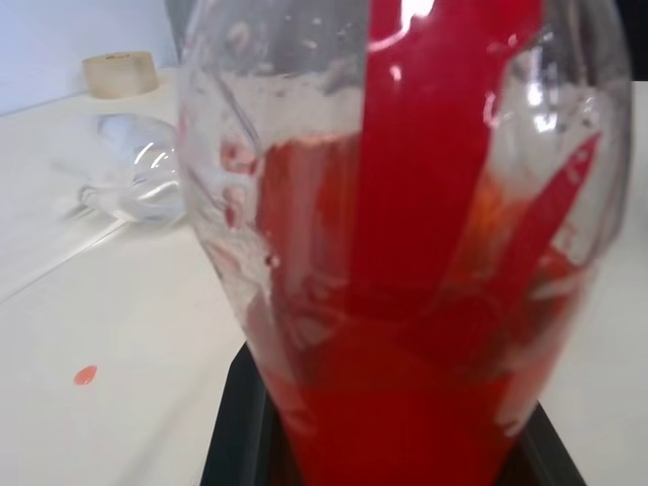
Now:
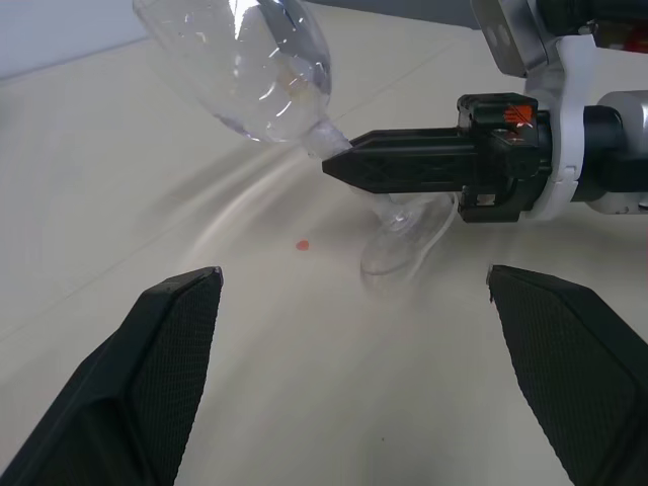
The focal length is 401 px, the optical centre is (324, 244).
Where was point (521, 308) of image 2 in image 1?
on the gripper
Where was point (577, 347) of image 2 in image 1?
on the gripper
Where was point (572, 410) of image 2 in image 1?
on the gripper
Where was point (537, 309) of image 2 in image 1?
on the gripper
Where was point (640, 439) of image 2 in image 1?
on the gripper
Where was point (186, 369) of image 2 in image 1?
on the gripper
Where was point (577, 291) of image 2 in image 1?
on the gripper
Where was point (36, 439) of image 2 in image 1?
on the gripper
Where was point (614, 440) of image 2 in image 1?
on the gripper
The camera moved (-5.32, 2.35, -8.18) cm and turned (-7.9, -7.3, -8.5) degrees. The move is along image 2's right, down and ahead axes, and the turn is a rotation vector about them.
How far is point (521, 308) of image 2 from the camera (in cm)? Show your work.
In image 1: it moves with the camera, so can't triangulate
Depth by eye ≈ 8.7 cm
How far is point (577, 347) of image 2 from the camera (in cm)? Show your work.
In image 1: it moves with the camera, so can't triangulate
Depth by eye ≈ 6.9 cm
